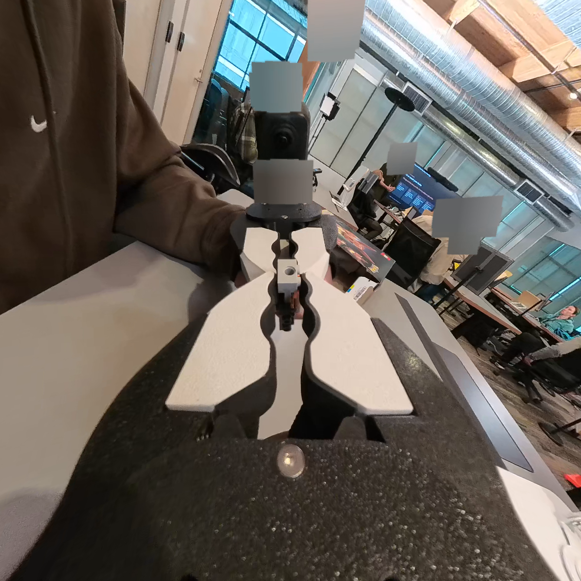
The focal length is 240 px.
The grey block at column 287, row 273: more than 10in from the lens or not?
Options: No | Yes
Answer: No
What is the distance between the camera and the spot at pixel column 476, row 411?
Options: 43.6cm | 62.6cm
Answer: 43.6cm
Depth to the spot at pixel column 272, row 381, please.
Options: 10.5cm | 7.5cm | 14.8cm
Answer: 7.5cm
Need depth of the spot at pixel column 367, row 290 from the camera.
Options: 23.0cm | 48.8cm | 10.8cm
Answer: 48.8cm
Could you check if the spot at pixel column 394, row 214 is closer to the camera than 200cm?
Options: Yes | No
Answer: No
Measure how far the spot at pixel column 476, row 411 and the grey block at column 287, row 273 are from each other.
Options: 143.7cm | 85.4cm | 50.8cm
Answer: 50.8cm
